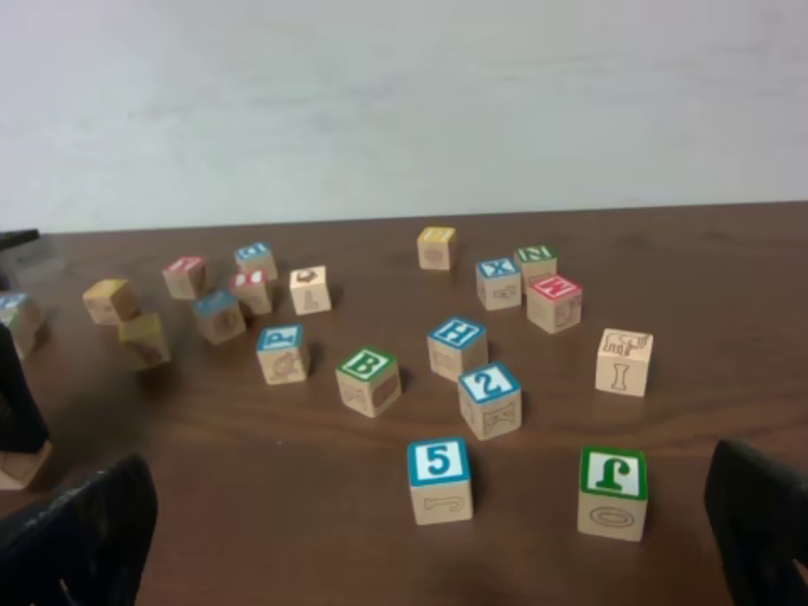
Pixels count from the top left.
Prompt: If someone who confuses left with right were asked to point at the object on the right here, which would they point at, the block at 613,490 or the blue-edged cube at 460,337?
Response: the blue-edged cube

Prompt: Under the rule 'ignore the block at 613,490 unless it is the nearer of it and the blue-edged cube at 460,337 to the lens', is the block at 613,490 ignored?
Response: no

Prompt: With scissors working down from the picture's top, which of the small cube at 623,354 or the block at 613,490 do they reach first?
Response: the small cube

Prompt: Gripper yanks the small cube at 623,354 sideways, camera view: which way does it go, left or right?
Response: left

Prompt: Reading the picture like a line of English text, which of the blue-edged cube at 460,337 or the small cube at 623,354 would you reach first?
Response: the blue-edged cube

